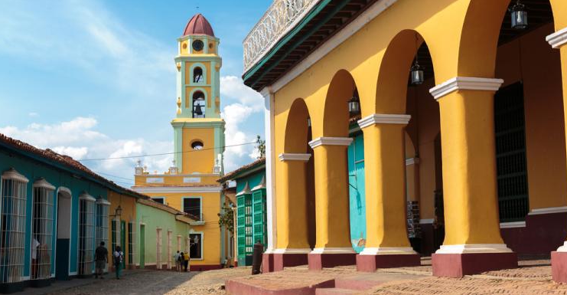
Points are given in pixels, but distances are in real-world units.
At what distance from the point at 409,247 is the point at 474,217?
233 centimetres

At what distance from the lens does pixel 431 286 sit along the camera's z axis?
759cm

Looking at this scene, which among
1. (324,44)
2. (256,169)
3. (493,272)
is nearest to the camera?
(493,272)

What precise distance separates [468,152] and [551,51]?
3583mm

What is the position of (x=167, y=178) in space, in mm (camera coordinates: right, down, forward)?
(-7456, 1975, 52221)

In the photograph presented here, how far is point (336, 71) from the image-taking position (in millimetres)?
12117

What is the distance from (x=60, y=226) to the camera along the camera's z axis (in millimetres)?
21642

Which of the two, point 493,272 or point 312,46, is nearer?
point 493,272

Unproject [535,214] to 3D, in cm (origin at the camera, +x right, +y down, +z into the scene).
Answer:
(353, 94, 1134)

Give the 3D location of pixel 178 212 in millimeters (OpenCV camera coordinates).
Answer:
(-5566, 3453, 42970)

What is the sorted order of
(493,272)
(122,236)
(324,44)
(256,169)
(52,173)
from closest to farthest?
1. (493,272)
2. (324,44)
3. (52,173)
4. (256,169)
5. (122,236)

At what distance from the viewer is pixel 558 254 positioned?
266 inches

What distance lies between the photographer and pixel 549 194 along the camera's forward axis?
1107 centimetres

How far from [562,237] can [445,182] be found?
105 inches

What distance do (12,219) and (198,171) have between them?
122 ft

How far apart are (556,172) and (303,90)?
15.0 feet

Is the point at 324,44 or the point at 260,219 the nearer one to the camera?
the point at 324,44

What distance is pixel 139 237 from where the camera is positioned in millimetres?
34470

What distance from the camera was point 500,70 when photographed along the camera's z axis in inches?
489

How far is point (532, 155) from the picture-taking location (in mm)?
11498

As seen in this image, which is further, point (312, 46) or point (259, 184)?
point (259, 184)

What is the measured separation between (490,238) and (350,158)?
31.5 ft

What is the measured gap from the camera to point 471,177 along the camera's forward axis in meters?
8.44
